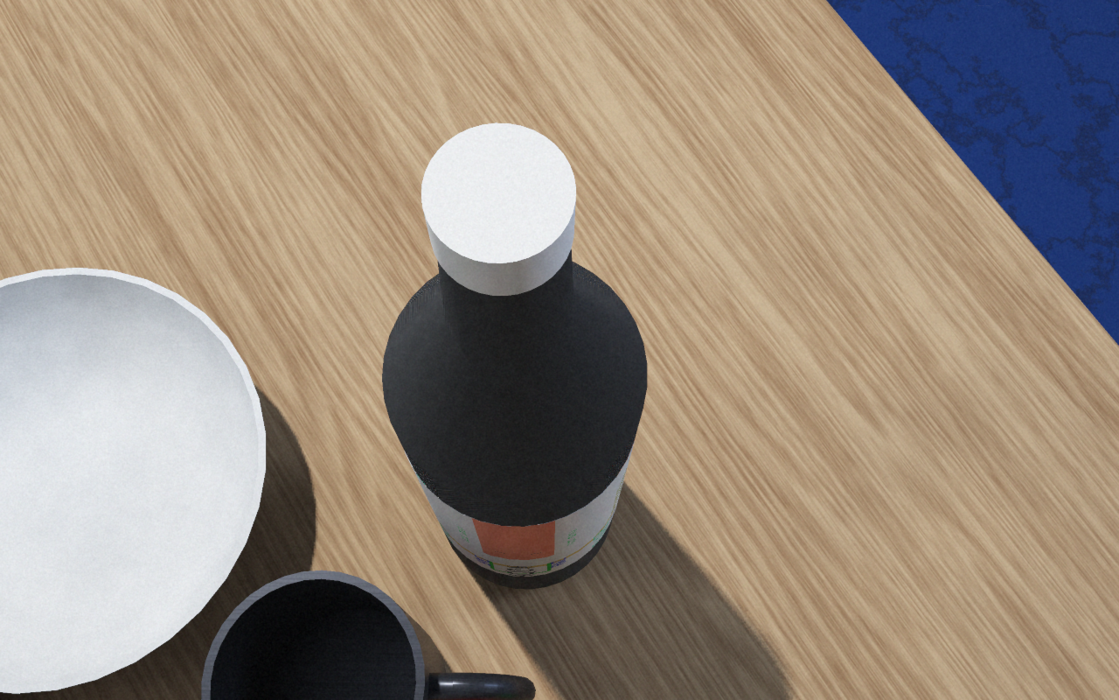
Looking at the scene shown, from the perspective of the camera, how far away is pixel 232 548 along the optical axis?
467 millimetres

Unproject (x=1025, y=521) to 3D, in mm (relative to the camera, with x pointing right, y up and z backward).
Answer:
(203, -75, -512)

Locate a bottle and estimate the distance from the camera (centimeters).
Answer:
(514,365), 28.0 centimeters

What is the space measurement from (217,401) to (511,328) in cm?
28.3

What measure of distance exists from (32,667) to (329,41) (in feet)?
1.04

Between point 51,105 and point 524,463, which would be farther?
point 51,105

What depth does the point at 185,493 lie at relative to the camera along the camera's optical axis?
1.669 ft

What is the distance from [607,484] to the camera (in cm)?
35.8

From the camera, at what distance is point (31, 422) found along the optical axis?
518 millimetres

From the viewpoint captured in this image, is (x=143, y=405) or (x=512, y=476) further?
(x=143, y=405)

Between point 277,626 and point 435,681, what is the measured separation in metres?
0.08

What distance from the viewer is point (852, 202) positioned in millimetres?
561

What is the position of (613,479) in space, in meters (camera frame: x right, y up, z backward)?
(0.017, -0.040, -0.363)

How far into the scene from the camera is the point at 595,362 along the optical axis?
0.30 m

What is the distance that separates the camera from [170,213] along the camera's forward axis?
556 millimetres

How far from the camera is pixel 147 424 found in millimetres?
519

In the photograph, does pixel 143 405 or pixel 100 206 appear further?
pixel 100 206

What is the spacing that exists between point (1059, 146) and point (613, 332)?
1388 mm
